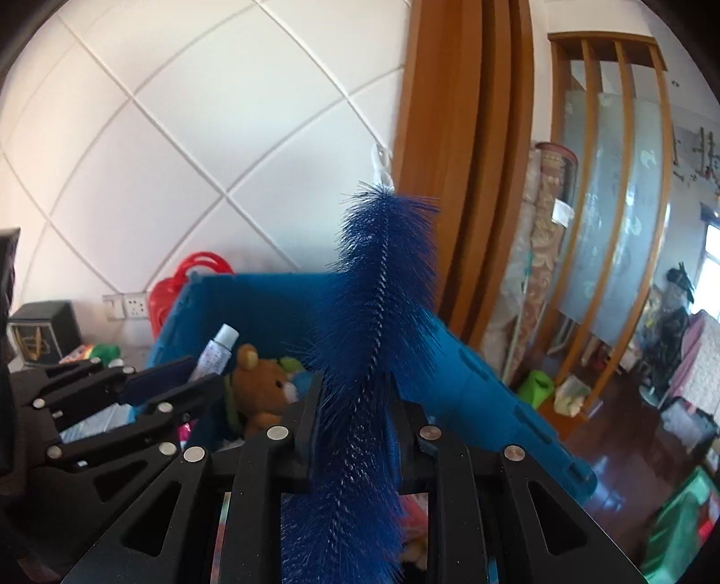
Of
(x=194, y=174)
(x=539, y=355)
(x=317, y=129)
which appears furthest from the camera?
(x=539, y=355)

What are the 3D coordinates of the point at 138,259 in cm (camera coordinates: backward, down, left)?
(-57.4, -9.6, 59.1)

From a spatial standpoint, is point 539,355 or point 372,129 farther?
point 539,355

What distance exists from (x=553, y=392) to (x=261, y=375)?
129.1cm

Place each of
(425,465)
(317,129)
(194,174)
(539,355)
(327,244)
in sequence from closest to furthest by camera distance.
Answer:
1. (425,465)
2. (194,174)
3. (317,129)
4. (327,244)
5. (539,355)

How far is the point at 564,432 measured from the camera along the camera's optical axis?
860mm

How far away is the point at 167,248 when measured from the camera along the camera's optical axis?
0.604m

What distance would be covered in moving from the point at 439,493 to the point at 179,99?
0.811m

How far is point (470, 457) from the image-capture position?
0.063 m

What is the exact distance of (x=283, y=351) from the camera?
0.588 metres

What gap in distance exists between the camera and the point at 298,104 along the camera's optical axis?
1.938ft

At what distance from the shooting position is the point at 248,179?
2.061ft

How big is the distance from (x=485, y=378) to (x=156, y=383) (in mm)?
329

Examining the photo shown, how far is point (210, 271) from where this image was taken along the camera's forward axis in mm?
631

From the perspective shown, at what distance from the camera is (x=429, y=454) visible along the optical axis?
0.067 metres

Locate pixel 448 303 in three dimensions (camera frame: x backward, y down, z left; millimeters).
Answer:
(-877, 37, -287)

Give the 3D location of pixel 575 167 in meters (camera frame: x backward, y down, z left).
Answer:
(-0.820, -0.532, -0.894)

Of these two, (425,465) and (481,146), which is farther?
(481,146)

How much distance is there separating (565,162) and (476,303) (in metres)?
0.705

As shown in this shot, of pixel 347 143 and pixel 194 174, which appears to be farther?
pixel 347 143

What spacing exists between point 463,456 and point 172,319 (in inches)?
14.70

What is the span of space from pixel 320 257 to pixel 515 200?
2.192ft

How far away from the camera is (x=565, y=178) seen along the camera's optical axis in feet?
2.711
